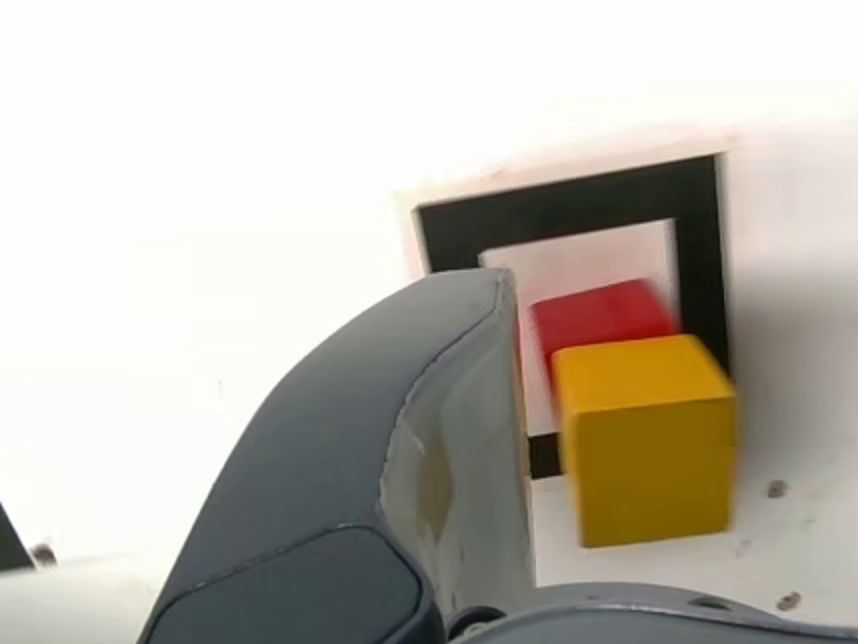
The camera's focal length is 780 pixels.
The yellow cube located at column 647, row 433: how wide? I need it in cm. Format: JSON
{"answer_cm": 4.4}

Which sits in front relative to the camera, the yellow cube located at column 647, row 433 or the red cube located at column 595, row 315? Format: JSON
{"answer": "yellow cube"}

